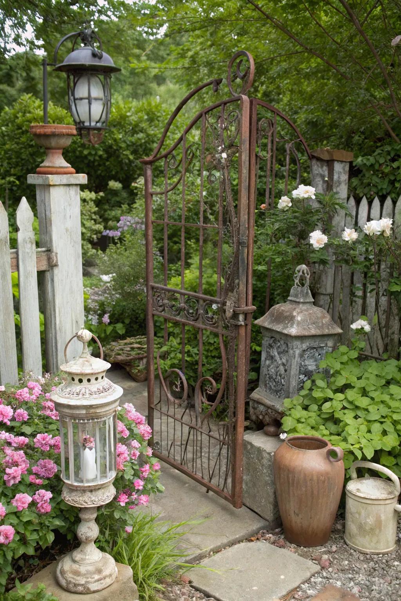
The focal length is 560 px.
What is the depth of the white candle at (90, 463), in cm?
228.7
